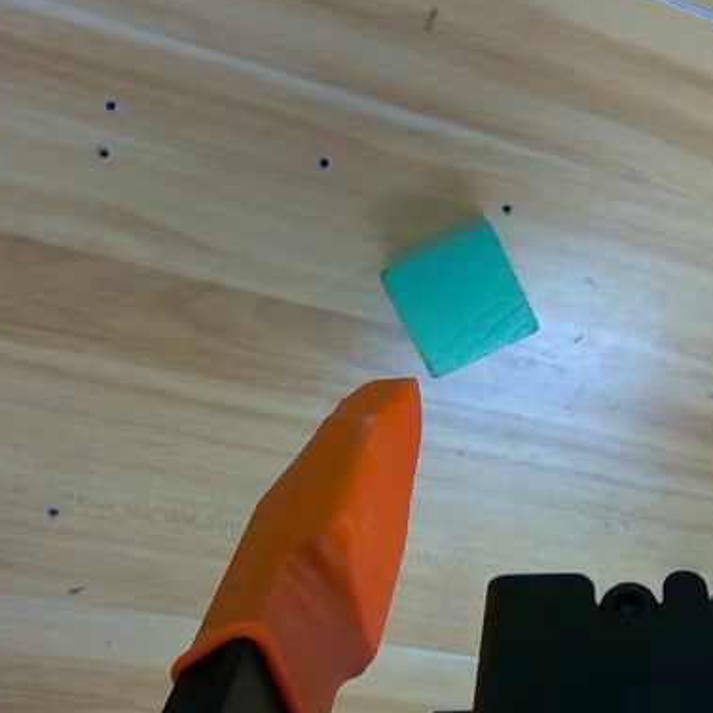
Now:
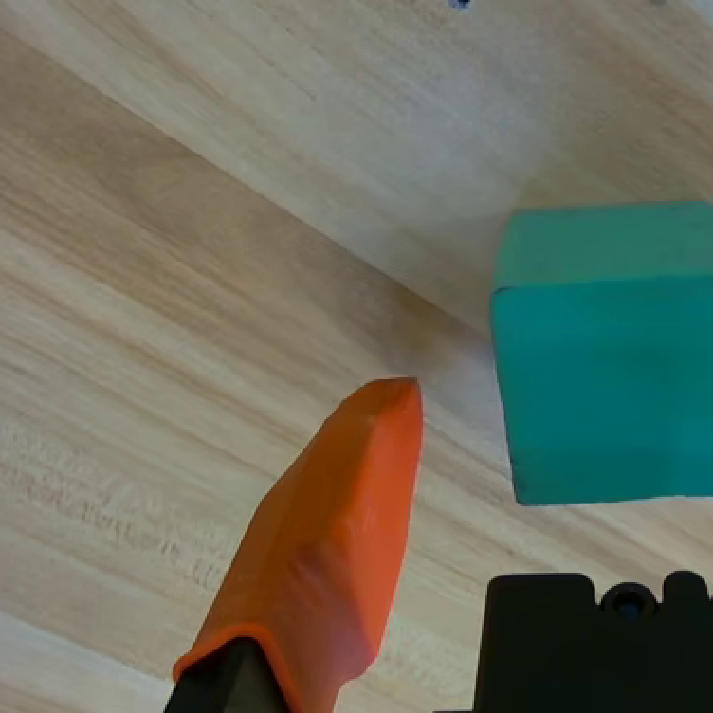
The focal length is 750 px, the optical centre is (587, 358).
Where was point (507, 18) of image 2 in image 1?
[348, 164]
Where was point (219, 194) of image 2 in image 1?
[237, 301]
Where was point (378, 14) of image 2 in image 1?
[287, 185]
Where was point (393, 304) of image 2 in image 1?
[344, 326]
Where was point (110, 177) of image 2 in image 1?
[180, 313]
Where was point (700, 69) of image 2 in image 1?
[447, 153]
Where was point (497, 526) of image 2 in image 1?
[449, 438]
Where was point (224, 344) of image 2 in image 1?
[263, 384]
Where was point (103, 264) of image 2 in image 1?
[187, 362]
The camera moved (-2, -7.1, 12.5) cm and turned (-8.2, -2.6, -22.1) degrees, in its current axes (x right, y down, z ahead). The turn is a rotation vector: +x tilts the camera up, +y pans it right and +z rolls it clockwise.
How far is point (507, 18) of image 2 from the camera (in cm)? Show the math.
Same point in image 1: (348, 164)
Lens distortion: small
Without the rotation = (348, 164) rotated by (8.2, 2.6, 22.1) degrees = (487, -25)
Parallax in y = -25 − 18 = -43 px
Pixels from centre = -25 − 358 = -383 px
Depth = (focal length × move down − pixels from centre × move ahead) ÷ parallax = (750 × (-7.1) − (-383) × 12.5) ÷ (-43) = (-5325 − (-4787.5)) ÷ (-43) = -537.5 ÷ (-43) = 12.5 cm
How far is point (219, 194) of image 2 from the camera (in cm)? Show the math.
Same point in image 1: (237, 301)
Lens distortion: small
Without the rotation = (237, 301) rotated by (8.2, 2.6, 22.1) degrees = (334, 71)
Parallax in y = 71 − 194 = -123 px
Pixels from centre = 71 − 358 = -287 px
Depth = (focal length × move down − pixels from centre × move ahead) ÷ parallax = (750 × (-7.1) − (-287) × 12.5) ÷ (-123) = (-5325 − (-3587.5)) ÷ (-123) = -1737.5 ÷ (-123) = 14.1 cm
